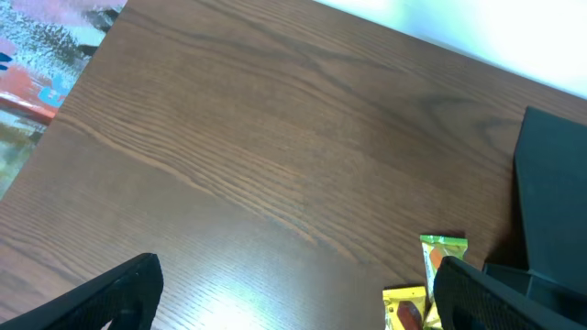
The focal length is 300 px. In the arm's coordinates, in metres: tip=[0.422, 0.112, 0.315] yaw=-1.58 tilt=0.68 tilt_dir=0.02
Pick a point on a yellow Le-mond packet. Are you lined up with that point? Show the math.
Yellow Le-mond packet: pixel (404, 301)
Going straight down, the gripper lands at: (300, 242)
Gap right in the image: about 0.135 m
Gap up in the image: about -0.072 m
Image right, in the arm's axes = (cos(yaw), sin(yaw)) = (cos(-1.58), sin(-1.58)) = (-0.009, -1.000)
Image up, in the arm's axes = (-sin(yaw), cos(yaw)) = (1.000, -0.009)
Move = gap right * image right + gap up * image up = 0.135 * (-0.009, -1.000) + (-0.072) * (1.000, -0.009) = (-0.073, -0.134) m
New position = tip + move = (0.422, 0.112) + (-0.073, -0.134) = (0.349, -0.022) m
Length of the move = sqrt((-0.073)^2 + (-0.134)^2) = 0.153 m
Lined up (within 0.02 m)? 0.153 >= 0.02, so no
